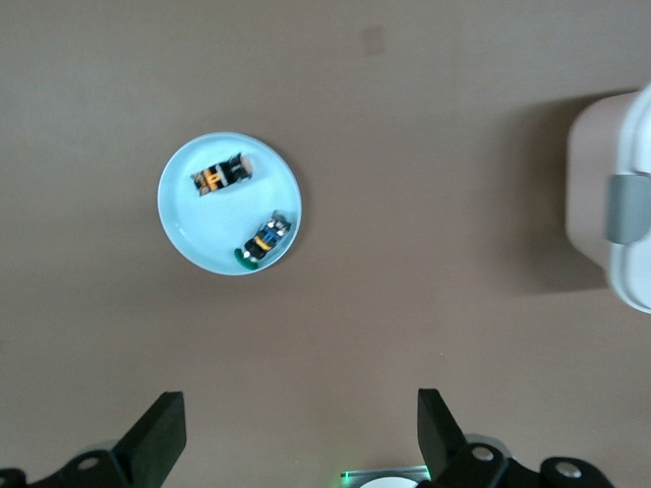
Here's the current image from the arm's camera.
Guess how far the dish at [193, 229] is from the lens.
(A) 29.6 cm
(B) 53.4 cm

B

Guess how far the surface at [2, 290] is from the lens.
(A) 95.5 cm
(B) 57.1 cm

B

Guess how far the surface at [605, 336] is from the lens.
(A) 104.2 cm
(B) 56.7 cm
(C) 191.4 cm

B

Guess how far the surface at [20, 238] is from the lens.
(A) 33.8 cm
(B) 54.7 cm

B

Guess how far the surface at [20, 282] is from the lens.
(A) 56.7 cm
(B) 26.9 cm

A

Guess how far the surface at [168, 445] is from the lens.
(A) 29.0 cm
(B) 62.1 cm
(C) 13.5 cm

C

